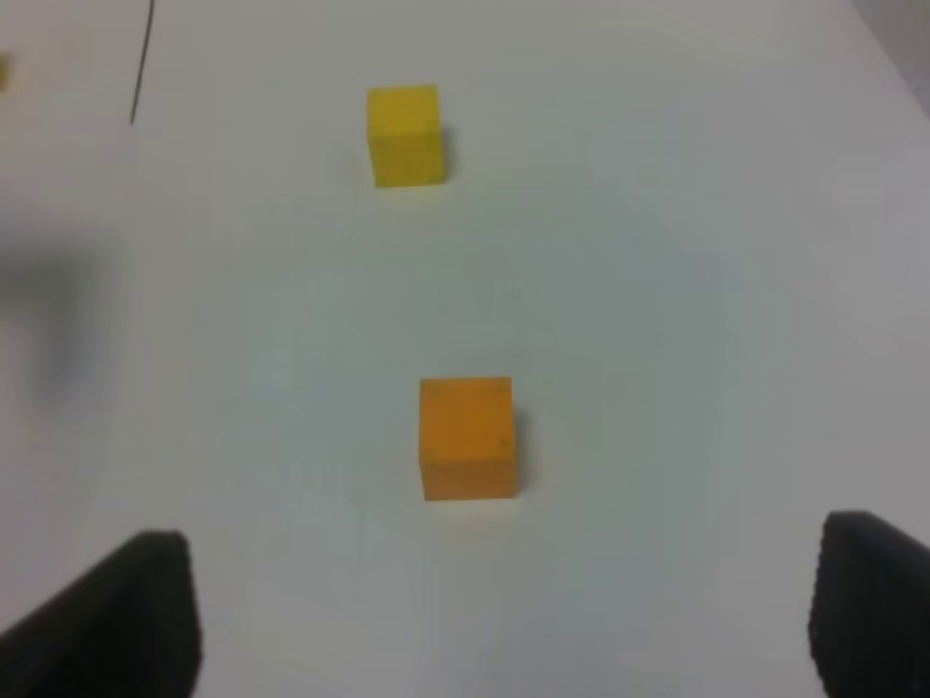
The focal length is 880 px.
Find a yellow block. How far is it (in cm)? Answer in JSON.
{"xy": [403, 133], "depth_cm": 48.8}
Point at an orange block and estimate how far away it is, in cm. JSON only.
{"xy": [468, 435], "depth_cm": 36.9}
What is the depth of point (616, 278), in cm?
47.6
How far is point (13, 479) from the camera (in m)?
0.40
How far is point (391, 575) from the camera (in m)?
0.37
